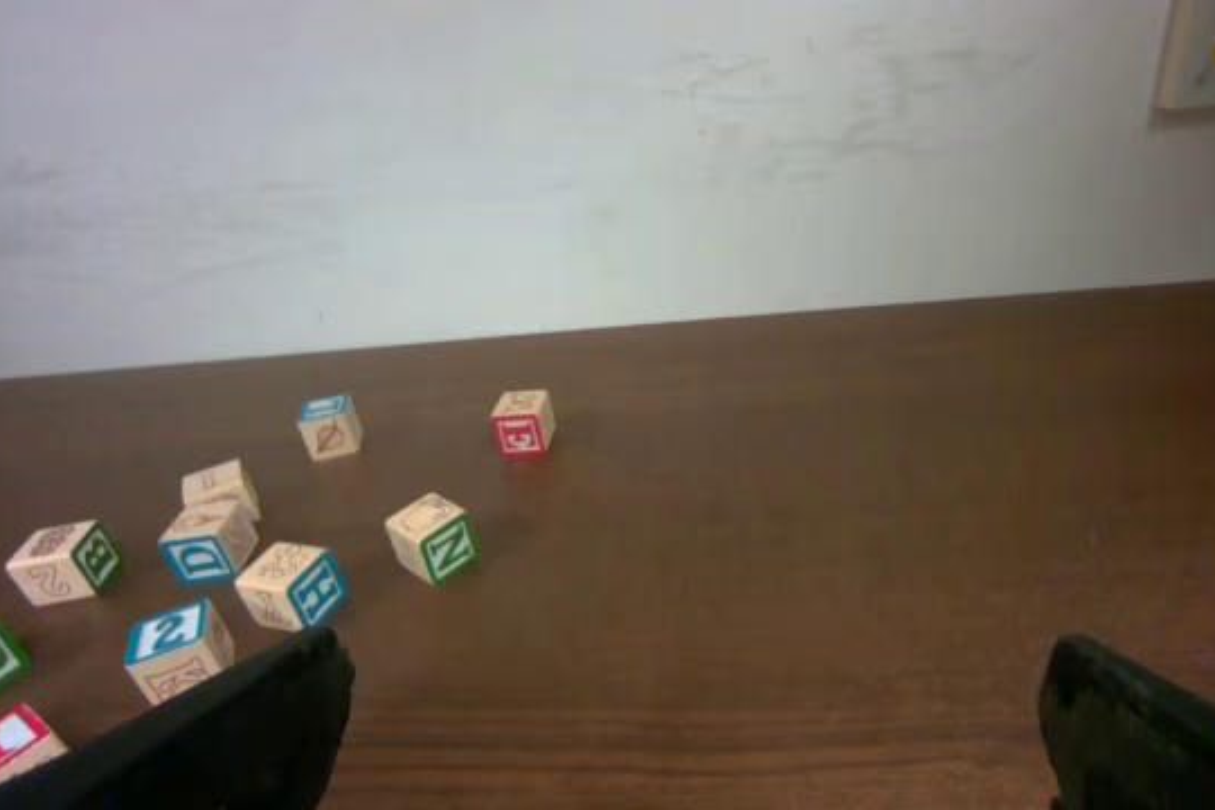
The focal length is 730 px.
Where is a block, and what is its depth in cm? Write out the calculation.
Location: (433, 536)
Opposite edges: (398, 561), (466, 516)
Size in the image = sqrt((466 - 398)^2 + (561 - 516)^2) = 82 px
Actual size ≈ 4.3 cm
Depth = focal length * actual size / size in the image = 730 * 4.3 / 82 = 38.3 cm
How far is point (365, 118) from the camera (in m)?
0.546
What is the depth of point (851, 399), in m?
0.487
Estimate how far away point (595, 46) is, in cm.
51.9
